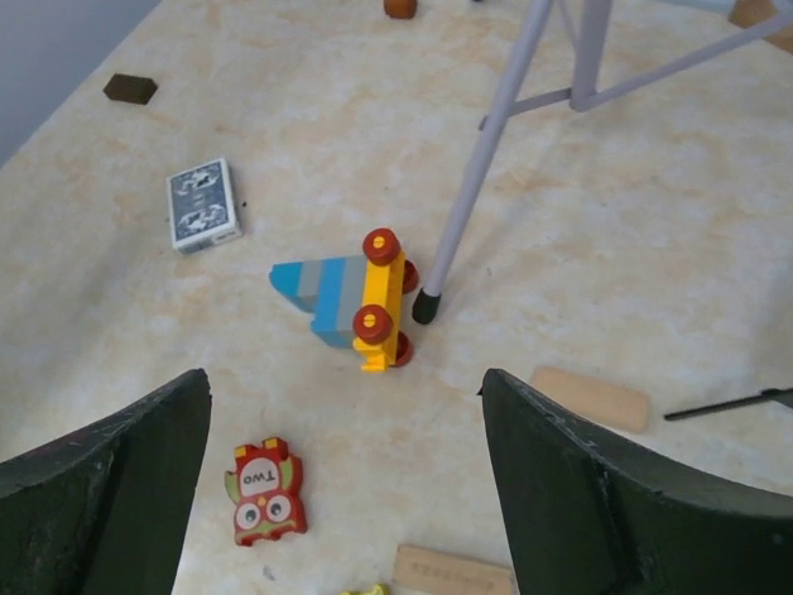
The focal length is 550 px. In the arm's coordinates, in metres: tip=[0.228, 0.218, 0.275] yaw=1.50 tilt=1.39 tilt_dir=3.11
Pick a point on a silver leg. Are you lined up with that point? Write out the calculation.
Silver leg: at (424, 310)
Spot straight below the gripper: (438, 522)
Error right in the image ≈ 0.002 m
Error up in the image ≈ 0.152 m
Image right, in the arm's axes = (cos(yaw), sin(yaw)) = (cos(1.50), sin(1.50)) = (0.071, 0.997)
Image up, in the arm's axes = (-sin(yaw), cos(yaw)) = (-0.997, 0.071)
Move = error right · image right + error up · image up = 0.002 · (0.071, 0.997) + 0.152 · (-0.997, 0.071) = (-0.151, 0.013) m
Goal = tip + move = (0.228, 0.218) + (-0.151, 0.013) = (0.077, 0.231) m
Length of the move = √((-0.151)² + 0.013²) = 0.152 m
Lined up (within 0.02 m)? 0.152 ≥ 0.02, so no
